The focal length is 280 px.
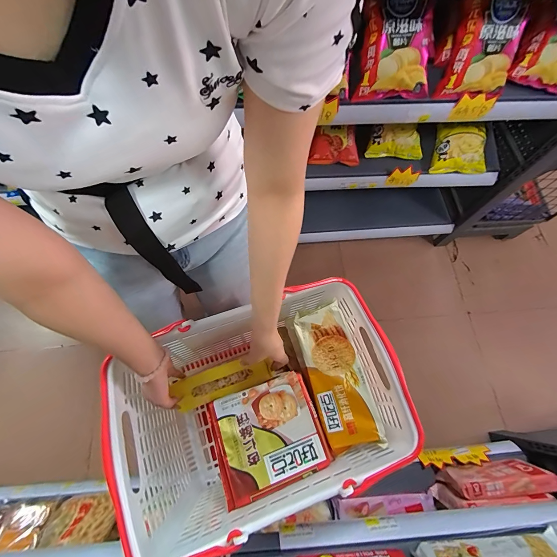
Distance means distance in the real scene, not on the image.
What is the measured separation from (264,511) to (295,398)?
157 mm

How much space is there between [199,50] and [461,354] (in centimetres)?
131.2

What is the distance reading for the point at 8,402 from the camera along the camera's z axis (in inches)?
42.01

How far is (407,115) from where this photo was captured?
68.1 centimetres

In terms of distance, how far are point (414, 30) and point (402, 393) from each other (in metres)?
0.675

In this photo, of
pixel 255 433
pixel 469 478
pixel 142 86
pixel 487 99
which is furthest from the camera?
pixel 469 478

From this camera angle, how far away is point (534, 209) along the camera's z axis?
1086mm

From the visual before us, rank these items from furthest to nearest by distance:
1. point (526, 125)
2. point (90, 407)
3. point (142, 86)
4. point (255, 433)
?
point (90, 407) > point (526, 125) > point (255, 433) > point (142, 86)

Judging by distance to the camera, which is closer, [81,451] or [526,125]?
[526,125]

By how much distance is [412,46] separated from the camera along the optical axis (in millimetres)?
568

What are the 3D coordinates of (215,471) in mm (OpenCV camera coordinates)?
(-128, 392, 576)

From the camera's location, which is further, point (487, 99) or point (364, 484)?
point (487, 99)

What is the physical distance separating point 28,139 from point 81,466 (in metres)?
1.186

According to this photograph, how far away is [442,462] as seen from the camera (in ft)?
2.727

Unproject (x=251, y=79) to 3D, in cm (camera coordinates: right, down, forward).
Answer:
(-2.0, -15.0, 21.4)

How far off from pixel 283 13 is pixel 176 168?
21.2cm

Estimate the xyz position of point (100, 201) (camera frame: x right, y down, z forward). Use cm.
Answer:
(-20.1, -8.7, 32.2)

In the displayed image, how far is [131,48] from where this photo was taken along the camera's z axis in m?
0.164

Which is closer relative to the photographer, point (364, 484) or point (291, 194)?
point (291, 194)

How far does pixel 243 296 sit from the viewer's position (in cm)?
64.8

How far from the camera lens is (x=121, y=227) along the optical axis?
0.333 metres

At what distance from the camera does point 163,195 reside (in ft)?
1.109

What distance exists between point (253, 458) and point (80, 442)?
94.0 cm
